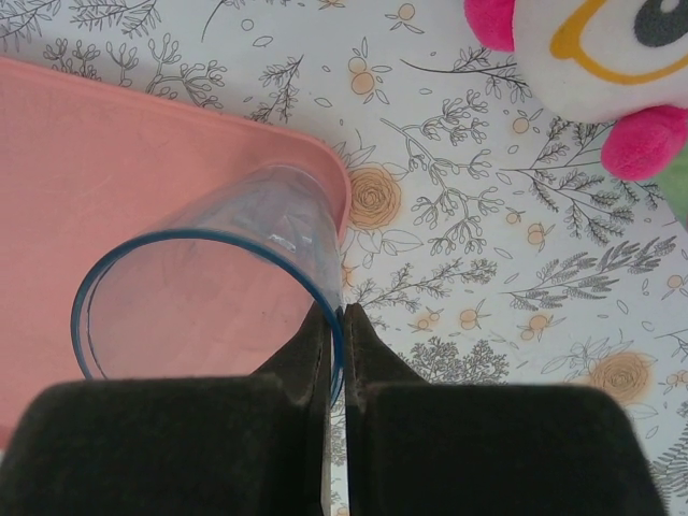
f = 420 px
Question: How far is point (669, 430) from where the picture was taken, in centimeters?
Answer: Close to 31.0 cm.

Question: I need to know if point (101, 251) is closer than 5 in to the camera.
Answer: no

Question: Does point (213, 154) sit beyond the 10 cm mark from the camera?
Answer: yes

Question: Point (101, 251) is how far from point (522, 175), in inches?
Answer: Around 10.4 in, point to point.

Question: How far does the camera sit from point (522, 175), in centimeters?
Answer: It's 25.1 cm away.

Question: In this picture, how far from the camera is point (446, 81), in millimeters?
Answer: About 235 mm.

